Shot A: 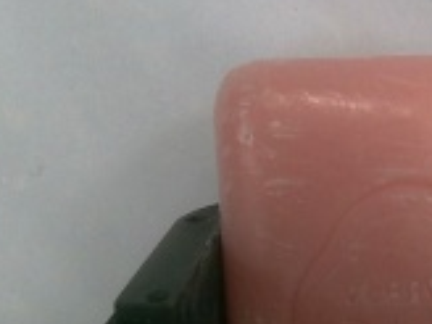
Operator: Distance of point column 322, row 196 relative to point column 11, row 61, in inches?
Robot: 2.7 in
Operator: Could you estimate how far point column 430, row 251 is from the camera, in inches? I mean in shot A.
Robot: 2.7 in
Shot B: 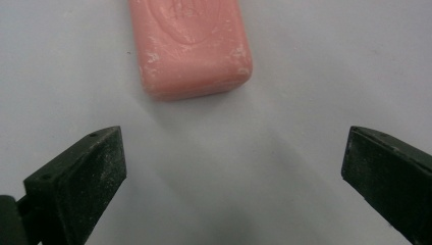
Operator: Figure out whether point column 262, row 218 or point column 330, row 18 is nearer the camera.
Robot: point column 262, row 218
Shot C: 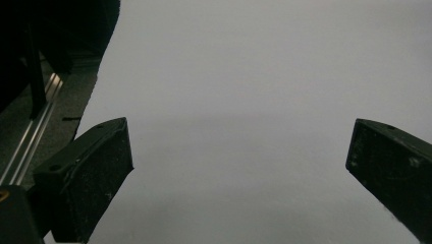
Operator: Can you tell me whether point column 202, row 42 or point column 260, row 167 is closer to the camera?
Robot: point column 260, row 167
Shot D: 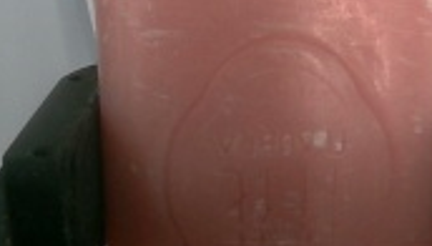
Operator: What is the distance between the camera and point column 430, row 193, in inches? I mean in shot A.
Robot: 2.7 in
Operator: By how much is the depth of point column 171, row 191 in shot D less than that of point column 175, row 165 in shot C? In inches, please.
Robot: 2.6 in
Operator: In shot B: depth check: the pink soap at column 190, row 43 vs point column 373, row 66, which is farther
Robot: point column 373, row 66
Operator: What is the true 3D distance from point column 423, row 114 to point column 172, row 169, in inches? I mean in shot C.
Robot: 7.6 in
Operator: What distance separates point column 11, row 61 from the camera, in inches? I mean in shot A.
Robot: 4.5 in
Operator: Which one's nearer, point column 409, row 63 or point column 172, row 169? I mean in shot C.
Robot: point column 172, row 169
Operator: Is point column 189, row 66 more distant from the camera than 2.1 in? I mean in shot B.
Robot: yes
